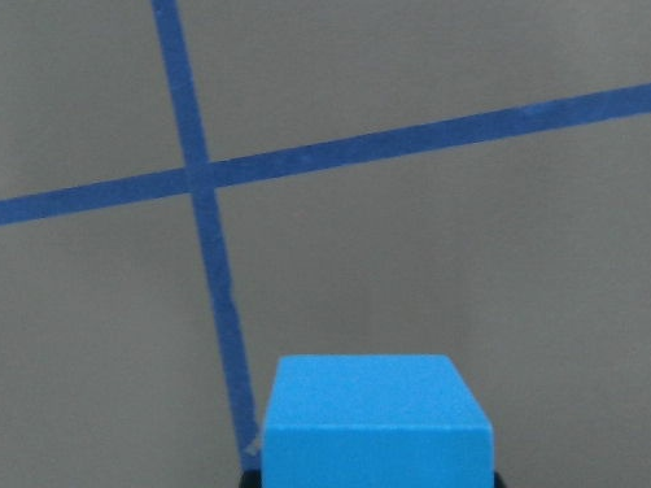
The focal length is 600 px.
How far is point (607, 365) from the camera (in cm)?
21.0
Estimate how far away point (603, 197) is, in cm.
20.9
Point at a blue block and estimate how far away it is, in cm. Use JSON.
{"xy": [353, 422], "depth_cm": 12.3}
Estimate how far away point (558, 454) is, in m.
0.213
